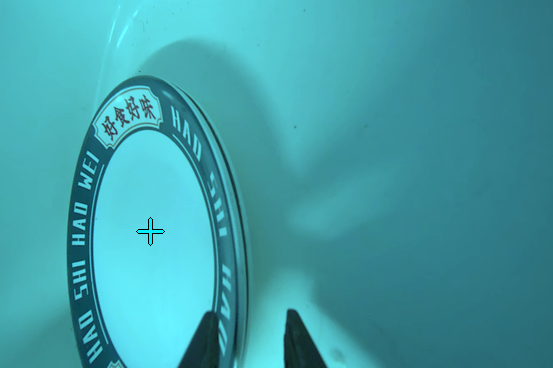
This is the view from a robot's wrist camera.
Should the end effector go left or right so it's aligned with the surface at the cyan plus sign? In the photo, the surface at the cyan plus sign is found to the left of the gripper.
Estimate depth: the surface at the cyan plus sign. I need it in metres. From the lens, the surface at the cyan plus sign is about 0.161 m away.
